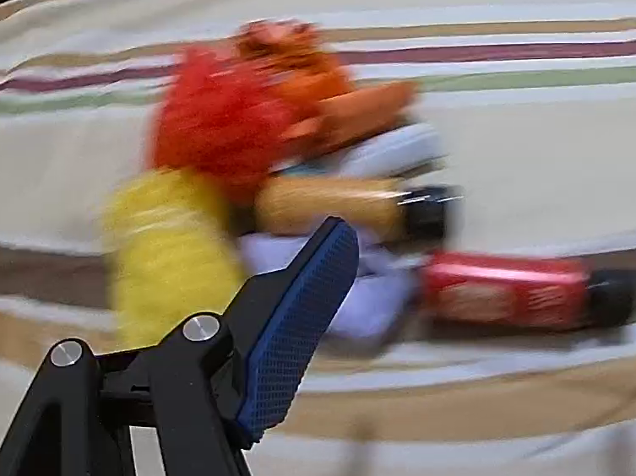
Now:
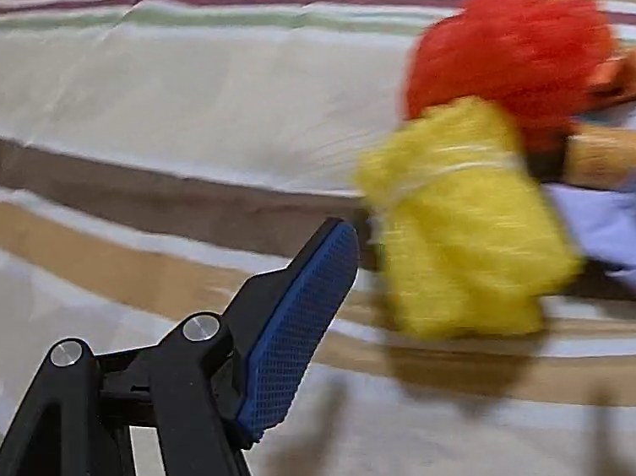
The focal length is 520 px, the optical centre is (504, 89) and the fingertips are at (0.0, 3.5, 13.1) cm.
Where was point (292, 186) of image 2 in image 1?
[87, 249]
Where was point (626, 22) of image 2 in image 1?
[372, 61]
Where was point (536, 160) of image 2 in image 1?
[239, 215]
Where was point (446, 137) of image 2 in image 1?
[139, 204]
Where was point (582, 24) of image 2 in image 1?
[234, 91]
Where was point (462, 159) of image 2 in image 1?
[144, 222]
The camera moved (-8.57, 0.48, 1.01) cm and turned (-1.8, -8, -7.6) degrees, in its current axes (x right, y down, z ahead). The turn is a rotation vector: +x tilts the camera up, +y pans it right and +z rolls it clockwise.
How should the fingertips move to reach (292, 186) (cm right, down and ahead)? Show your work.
In image 1: (87, 249)
Lens distortion: too large to triangulate
Estimated depth ≈ 18.0 cm
Right of the camera ≈ -7.9 cm
Down from the camera ≈ 3.6 cm
From the fingertips = (right, down, depth) − fingertips = (-7.9, 3.6, 18.0) − (0.0, 3.5, 13.1) = (-7.9, 0.1, 4.9) cm
Would closing now pinch that exact spot? no
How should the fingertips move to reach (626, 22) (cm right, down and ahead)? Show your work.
In image 1: (372, 61)
Lens distortion: small
Corrected for the turn = (372, 61) rotated by (1.8, 8, 7.6) degrees = (452, 33)
Shift in x = 452 − 626 = -174 px
Pixels from centre = 452 − 504 = -52 px
Depth = (focal length × move right − pixels from centre × move ahead) ÷ shift = (520 × (-8.57) − (-52) × 1.01) ÷ (-174) = (-4456.4 − (-52.52)) ÷ (-174) = -4403.88 ÷ (-174) = 25.3 cm
Right of the camera ≈ 6.1 cm
Down from the camera ≈ -3.4 cm
From the fingertips = (right, down, depth) − fingertips = (6.1, -3.4, 25.3) − (0.0, 3.5, 13.1) = (6.1, -6.9, 12.2) cm
Would closing now pinch that exact spot? no
